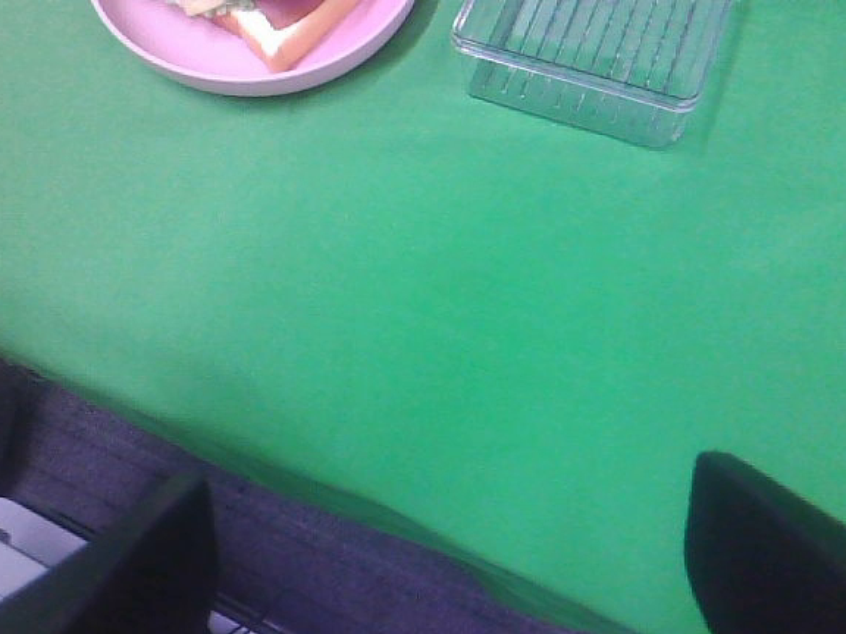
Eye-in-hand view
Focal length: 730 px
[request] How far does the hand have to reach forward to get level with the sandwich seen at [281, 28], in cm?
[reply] 35.4 centimetres ahead.
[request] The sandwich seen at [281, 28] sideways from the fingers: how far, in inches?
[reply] Roughly 3.2 inches to the left.
